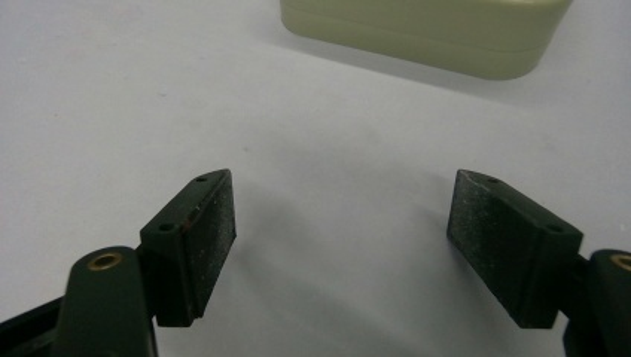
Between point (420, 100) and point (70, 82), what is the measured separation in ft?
0.542

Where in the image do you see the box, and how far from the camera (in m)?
[424, 34], 0.131 m

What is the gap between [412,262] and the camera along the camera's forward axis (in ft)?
0.329

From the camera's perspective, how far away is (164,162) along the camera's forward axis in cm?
12.7

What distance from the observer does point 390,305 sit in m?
0.095

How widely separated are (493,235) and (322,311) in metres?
0.051

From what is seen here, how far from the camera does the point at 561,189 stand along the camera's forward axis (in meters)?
0.108

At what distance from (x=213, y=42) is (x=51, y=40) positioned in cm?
9.5

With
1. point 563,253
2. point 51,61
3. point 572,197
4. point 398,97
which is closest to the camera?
point 563,253

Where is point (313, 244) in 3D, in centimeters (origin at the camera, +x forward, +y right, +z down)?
(10.6, 0.0, 2.1)

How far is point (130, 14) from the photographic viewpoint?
0.182 metres

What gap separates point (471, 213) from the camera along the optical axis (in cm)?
8.3

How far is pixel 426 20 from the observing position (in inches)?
4.96

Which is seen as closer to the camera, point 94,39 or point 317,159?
point 317,159

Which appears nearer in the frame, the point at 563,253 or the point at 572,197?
the point at 563,253

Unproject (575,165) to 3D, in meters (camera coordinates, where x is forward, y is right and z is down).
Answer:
(0.112, 0.092, -0.005)

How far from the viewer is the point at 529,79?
0.133m

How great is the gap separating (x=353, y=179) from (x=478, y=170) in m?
0.044
